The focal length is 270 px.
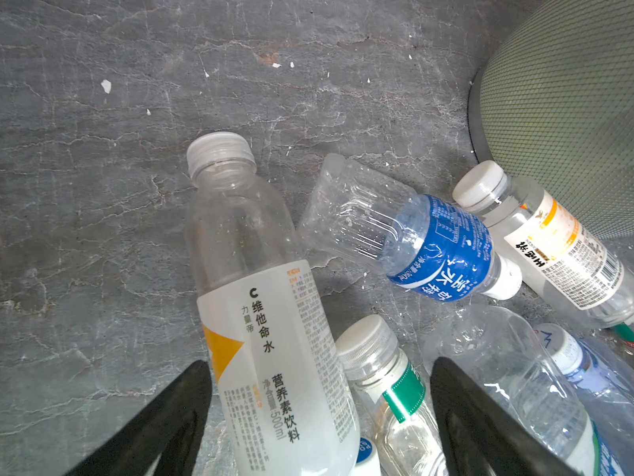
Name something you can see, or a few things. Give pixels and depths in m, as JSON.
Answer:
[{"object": "orange-and-white-label btl", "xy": [559, 254], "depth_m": 0.193}, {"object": "white-label btl", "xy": [272, 350], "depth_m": 0.128}, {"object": "green-banded btl", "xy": [391, 379], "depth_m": 0.160}]

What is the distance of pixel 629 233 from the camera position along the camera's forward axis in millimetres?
215

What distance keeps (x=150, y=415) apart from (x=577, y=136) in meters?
0.281

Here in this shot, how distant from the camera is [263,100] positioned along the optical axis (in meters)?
0.221

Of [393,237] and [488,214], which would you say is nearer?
[393,237]

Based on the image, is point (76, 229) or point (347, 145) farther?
point (347, 145)

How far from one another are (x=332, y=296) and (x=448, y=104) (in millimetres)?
213

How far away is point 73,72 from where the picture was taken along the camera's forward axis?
194 mm

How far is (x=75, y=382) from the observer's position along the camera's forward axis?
16.8 centimetres

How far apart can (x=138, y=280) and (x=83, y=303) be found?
3.2cm

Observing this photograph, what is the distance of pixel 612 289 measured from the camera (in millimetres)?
194

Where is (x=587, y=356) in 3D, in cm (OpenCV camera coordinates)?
(20.0, 8.1, 19.6)

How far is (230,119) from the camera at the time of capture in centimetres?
21.2

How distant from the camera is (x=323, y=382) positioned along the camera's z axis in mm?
132

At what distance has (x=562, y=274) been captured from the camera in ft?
0.651

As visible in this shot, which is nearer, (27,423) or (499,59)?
(27,423)

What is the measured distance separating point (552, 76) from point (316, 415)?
0.865 feet

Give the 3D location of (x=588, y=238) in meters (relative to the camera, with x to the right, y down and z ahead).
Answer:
(0.203, 0.000, 0.194)
